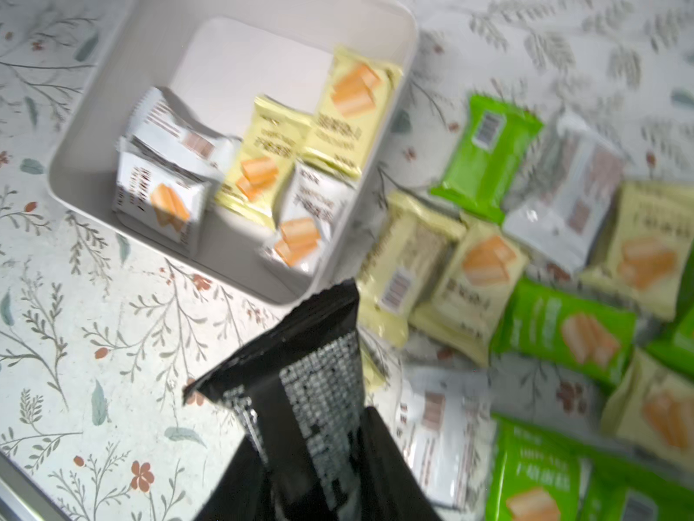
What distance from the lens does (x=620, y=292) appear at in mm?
198

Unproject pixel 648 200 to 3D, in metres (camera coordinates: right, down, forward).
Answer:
(0.189, -0.036, 0.202)

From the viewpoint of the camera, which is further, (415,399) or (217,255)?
(217,255)

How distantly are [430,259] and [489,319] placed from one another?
0.163 ft

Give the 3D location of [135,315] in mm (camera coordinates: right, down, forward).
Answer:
(-161, 39, 208)

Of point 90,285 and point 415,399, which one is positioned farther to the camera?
point 90,285

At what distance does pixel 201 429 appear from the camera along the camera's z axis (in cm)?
19.8

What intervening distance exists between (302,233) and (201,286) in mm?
88

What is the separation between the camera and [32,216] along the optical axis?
21.7 centimetres

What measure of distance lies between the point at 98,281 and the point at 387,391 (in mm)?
231

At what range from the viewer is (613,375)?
0.191 metres

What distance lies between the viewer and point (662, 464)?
19.9 cm

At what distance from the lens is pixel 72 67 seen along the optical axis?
0.773ft

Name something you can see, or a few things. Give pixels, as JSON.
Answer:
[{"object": "black cookie packet", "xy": [313, 357]}]

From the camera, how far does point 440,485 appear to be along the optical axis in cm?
18.0

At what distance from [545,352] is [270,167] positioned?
0.694 feet

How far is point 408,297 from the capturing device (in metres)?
0.195
